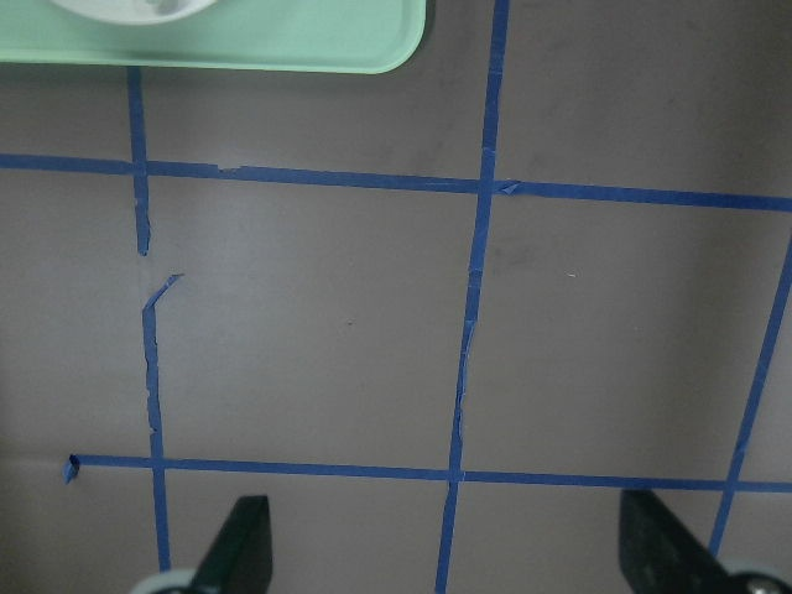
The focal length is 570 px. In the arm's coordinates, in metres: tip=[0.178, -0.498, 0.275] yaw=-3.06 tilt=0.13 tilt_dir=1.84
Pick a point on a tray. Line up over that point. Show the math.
Tray: pixel (309, 36)
Going straight down, the gripper lands at: (408, 293)
Offset right in the picture: about -0.062 m
Offset up in the picture: about 0.177 m
Picture right, in the arm's axes = (cos(yaw), sin(yaw)) = (cos(-3.06), sin(-3.06)) = (-0.997, -0.082)
Picture up, in the arm's axes = (-sin(yaw), cos(yaw)) = (0.082, -0.997)
Move = offset right * picture right + offset up * picture up = -0.062 * (-0.997, -0.082) + 0.177 * (0.082, -0.997) = (0.076, -0.171) m
Goal = tip + move = (0.178, -0.498) + (0.076, -0.171) = (0.254, -0.669) m
Distance to move = sqrt(0.076^2 + (-0.171)^2) = 0.187 m
Lined up before moving (within 0.02 m)? 0.187 >= 0.02, so no
